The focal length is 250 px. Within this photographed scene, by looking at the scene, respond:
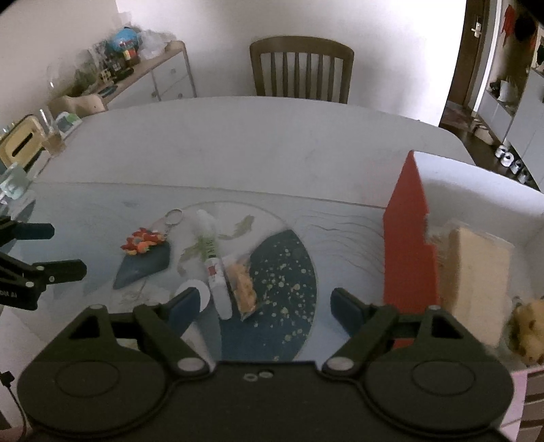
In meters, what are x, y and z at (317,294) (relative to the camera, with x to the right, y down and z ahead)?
(0.051, 0.063, 0.253)

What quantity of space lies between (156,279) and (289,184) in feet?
0.705

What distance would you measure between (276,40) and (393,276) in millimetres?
1060

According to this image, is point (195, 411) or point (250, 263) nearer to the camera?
point (195, 411)

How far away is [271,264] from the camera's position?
0.909ft

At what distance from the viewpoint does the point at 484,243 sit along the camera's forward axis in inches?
6.78

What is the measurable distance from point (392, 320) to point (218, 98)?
0.591 m

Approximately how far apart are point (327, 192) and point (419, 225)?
0.166 meters

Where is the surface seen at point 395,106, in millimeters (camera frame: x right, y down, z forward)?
(616, -609, 1003)

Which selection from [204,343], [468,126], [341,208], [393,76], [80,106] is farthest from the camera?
[468,126]

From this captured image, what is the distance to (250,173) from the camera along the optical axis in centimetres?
36.5

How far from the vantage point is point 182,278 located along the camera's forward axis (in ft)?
0.898

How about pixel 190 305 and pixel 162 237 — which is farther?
pixel 162 237

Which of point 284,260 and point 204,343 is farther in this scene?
point 284,260

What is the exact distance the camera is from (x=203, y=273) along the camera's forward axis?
27.6 cm

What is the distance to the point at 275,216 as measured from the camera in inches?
12.45

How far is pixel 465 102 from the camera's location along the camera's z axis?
6.313ft

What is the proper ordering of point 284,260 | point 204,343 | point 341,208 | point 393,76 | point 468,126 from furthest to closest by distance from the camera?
1. point 468,126
2. point 393,76
3. point 341,208
4. point 284,260
5. point 204,343

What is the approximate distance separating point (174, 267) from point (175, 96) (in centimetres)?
101.7

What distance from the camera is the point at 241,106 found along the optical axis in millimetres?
493

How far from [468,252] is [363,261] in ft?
0.398

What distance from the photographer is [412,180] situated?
20.5 centimetres

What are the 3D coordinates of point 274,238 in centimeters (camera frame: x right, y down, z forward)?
(0.8, 0.6, 29.7)
